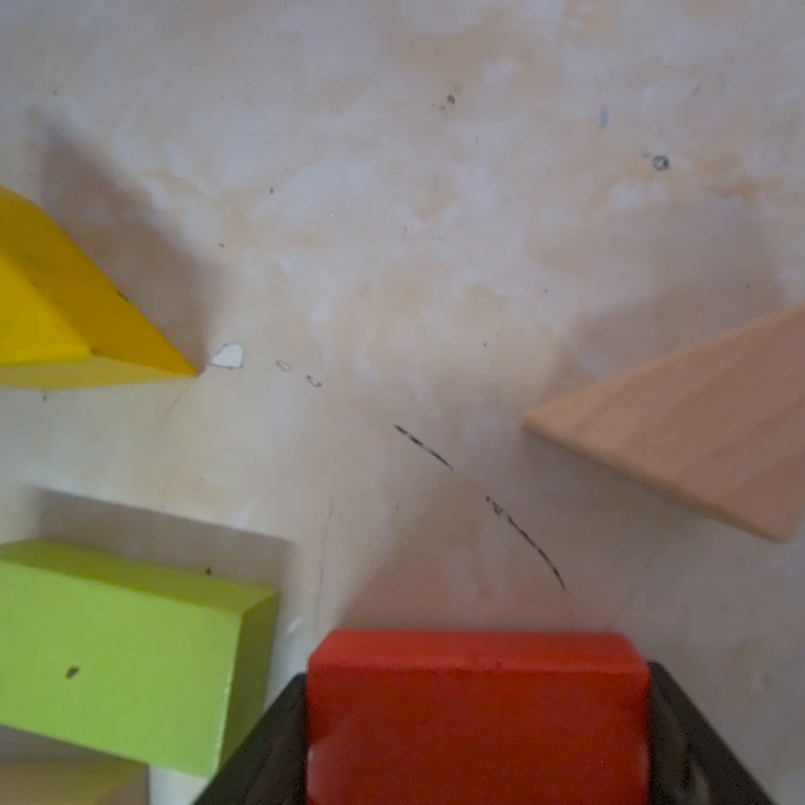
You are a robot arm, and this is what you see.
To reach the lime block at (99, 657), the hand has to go left.
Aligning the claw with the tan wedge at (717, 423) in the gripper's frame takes 3.6 cm to the right and 5.7 cm up.
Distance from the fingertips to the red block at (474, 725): 1.3 cm.
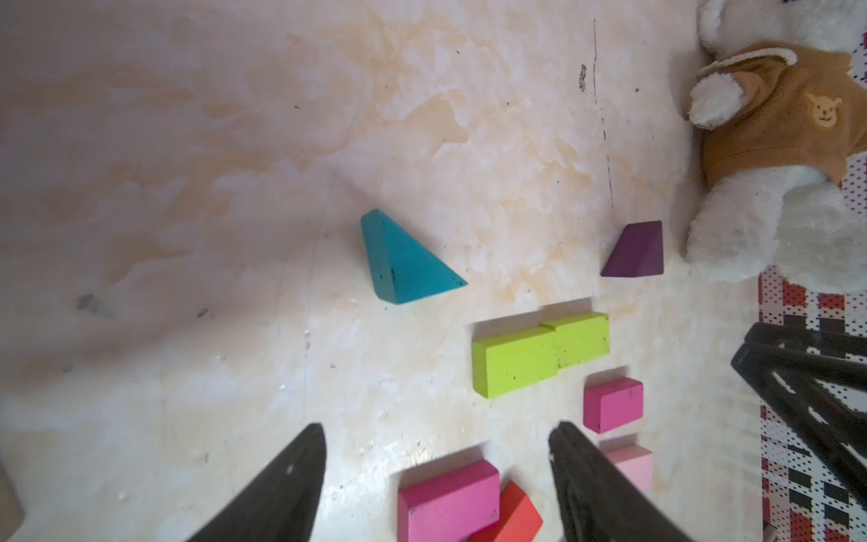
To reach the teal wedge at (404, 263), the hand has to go left.
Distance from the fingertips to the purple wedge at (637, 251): 22.9 cm.
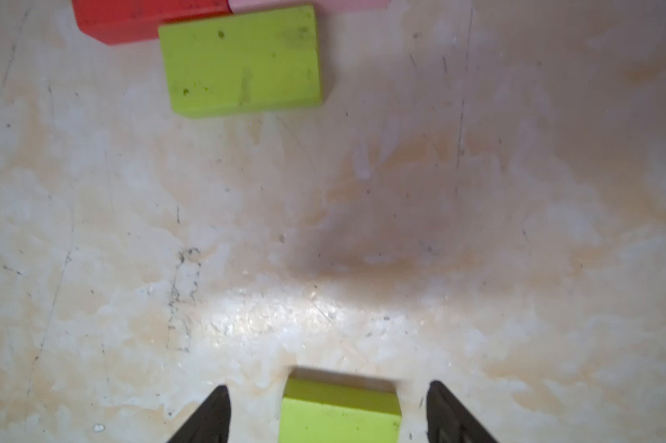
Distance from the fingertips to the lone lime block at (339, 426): 5.5 cm.
